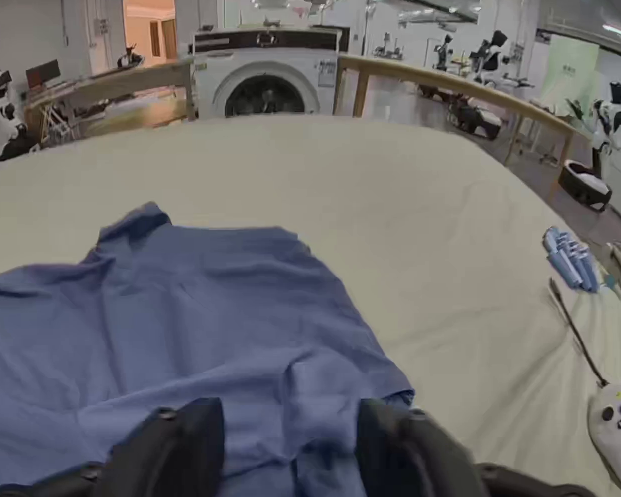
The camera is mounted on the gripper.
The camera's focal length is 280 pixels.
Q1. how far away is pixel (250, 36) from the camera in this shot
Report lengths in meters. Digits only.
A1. 0.918

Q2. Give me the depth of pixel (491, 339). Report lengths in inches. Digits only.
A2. 9.0

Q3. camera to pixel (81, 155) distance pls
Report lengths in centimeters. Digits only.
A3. 56.8

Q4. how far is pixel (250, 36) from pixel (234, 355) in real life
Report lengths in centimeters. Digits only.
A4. 119.2

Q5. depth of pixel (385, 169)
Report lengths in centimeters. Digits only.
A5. 50.2

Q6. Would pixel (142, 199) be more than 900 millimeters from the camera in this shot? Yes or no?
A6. No.

